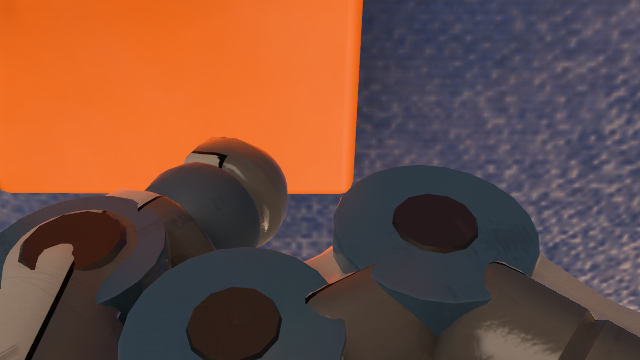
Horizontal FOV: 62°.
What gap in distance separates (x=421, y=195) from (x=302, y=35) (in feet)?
0.350

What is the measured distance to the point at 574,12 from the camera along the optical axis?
0.212m

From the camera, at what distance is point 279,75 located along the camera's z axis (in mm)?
166

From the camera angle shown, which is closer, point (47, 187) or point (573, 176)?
point (47, 187)

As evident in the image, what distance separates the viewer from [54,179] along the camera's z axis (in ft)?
0.615

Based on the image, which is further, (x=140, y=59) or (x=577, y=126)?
(x=577, y=126)

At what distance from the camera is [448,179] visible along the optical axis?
0.067 meters

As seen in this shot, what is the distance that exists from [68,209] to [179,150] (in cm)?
9.7

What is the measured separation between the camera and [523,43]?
0.219m

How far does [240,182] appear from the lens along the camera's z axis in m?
0.101

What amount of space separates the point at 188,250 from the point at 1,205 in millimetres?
227

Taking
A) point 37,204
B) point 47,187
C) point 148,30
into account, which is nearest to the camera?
point 148,30

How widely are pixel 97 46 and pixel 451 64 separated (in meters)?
0.139

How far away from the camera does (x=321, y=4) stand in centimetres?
15.3

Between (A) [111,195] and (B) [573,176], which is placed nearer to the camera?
(A) [111,195]

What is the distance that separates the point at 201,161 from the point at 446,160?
169 millimetres

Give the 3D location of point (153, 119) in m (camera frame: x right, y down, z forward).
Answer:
(-0.055, -0.020, 0.174)

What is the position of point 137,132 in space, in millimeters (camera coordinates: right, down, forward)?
(-61, -16, 177)

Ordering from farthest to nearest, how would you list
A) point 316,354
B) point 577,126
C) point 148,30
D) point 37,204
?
point 37,204 > point 577,126 > point 148,30 > point 316,354

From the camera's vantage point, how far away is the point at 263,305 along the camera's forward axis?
0.051 m

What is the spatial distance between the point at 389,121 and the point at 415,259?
18.9 centimetres

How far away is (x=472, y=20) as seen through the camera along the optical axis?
0.214 meters

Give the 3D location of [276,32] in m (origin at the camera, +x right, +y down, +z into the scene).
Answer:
(-0.013, -0.044, 0.158)
